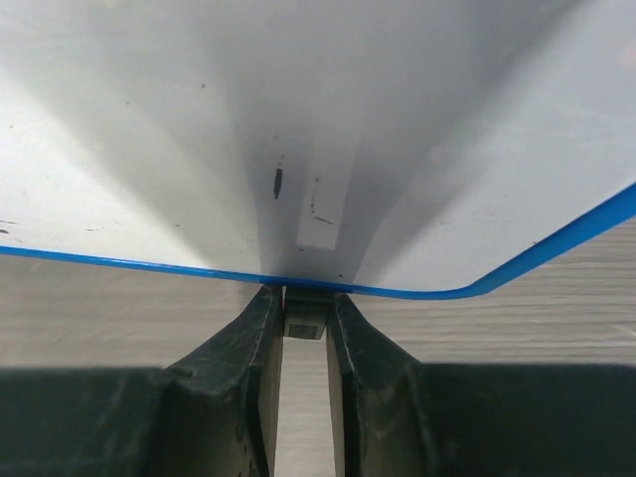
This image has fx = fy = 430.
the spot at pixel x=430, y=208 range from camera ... 101 mm
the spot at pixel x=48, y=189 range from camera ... 106 mm
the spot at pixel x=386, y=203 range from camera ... 101 mm
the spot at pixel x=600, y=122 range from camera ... 74 mm
